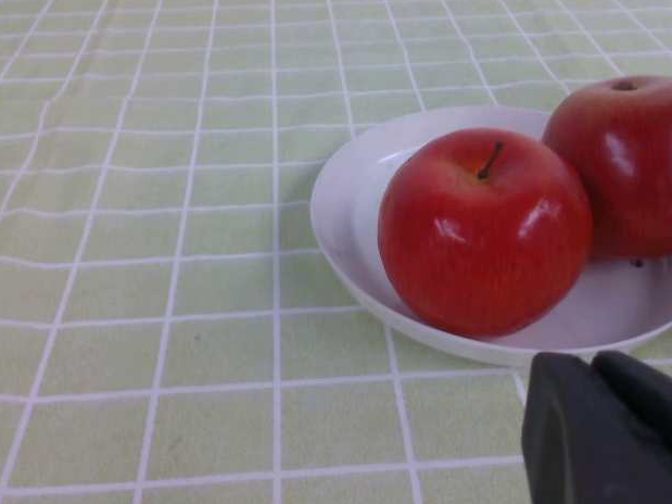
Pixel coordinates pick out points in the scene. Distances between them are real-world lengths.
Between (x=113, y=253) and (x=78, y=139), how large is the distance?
119 millimetres

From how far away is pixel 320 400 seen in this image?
26.1 cm

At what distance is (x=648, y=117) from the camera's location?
0.265 meters

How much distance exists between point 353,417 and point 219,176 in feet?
0.597

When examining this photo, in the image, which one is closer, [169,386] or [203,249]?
[169,386]

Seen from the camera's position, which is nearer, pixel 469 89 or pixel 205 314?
pixel 205 314

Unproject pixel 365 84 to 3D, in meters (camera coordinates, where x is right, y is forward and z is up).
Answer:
(0.020, 0.463, 0.118)

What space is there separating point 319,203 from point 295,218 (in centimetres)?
2.5

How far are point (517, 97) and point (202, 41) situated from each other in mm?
246

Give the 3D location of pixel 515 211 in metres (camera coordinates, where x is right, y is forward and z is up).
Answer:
(0.064, 0.238, 0.015)

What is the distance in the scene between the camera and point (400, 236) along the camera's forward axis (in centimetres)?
25.4

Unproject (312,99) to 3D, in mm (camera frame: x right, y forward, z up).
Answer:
(-16, 448, 104)

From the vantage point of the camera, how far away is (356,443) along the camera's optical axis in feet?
0.806

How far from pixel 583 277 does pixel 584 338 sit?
3.7cm

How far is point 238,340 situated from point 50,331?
0.084 metres

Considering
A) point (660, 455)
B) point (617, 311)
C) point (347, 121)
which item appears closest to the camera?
point (660, 455)

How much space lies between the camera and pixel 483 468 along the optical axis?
9.35 inches

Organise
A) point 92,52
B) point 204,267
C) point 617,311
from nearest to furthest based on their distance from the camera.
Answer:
point 617,311, point 204,267, point 92,52

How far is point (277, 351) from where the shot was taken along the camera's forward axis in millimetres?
280

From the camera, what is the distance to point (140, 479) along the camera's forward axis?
23.7 cm

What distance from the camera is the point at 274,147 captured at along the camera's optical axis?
404 mm

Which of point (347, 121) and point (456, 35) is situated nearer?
point (347, 121)

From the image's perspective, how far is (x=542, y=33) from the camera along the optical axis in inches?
20.52
